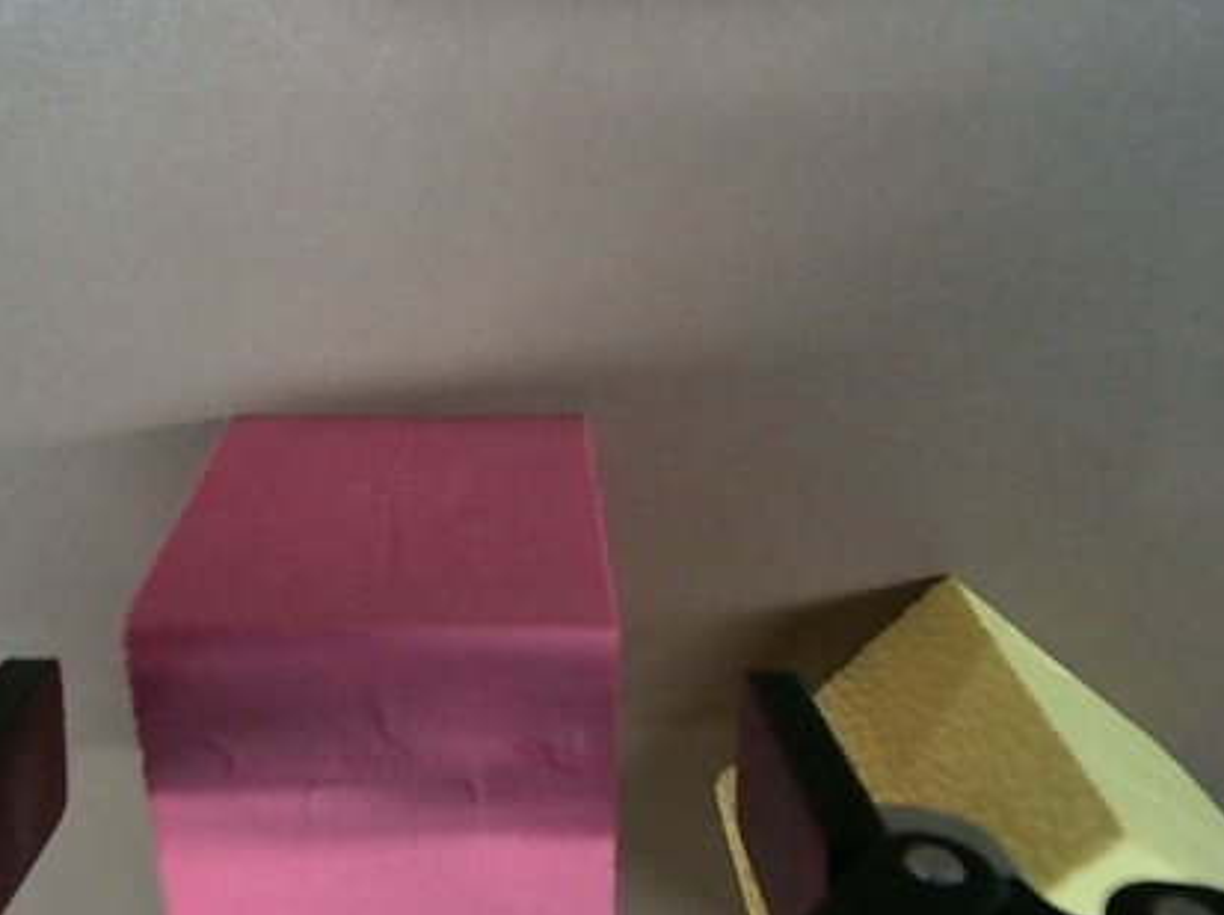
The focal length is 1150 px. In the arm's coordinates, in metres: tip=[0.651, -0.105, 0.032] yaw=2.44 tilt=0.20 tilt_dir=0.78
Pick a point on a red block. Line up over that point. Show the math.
Red block: pixel (383, 709)
Going straight down, the gripper lands at: (402, 727)
Gap right in the image ≈ 0.001 m
Gap up in the image ≈ 0.020 m
Image right, in the arm's axes = (cos(yaw), sin(yaw)) = (cos(2.44), sin(2.44)) = (-0.764, 0.645)
Image up, in the arm's axes = (-sin(yaw), cos(yaw)) = (-0.645, -0.764)
Move = gap right × image right + gap up × image up = 0.001 × (-0.764, 0.645) + 0.020 × (-0.645, -0.764) = (-0.014, -0.015) m
Target = tip + move = (0.651, -0.105) + (-0.014, -0.015) = (0.637, -0.120) m
Distance to move = √((-0.014)² + (-0.015)²) = 0.021 m
Lined up to begin with (within 0.02 m)? 0.021 ≥ 0.02, so no
